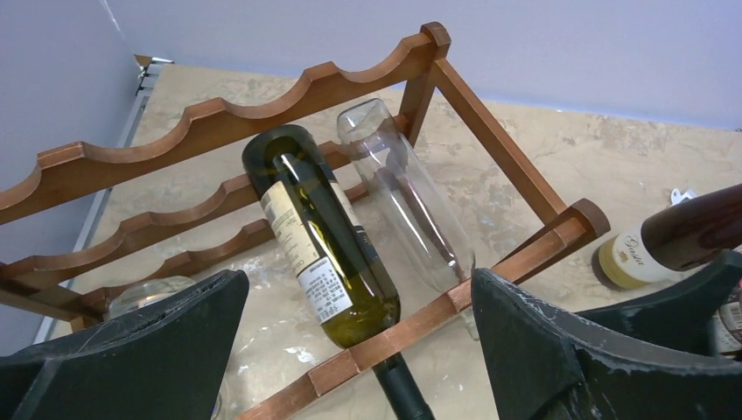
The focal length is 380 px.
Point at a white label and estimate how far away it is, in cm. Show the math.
Pixel: (320, 282)
Edge pixels: (311, 264), (336, 313)
Span in the image = √((336 − 311)² + (313 − 264)²) = 55 px
Real span ≈ 4.4 cm
Distance = focal length × real span ÷ span in the image = 380 × 4.4 ÷ 55 = 30.4 cm
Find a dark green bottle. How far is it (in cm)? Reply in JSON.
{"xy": [339, 269], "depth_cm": 30.6}
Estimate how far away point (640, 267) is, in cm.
46.7
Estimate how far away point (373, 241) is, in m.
0.524
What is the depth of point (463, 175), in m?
0.593
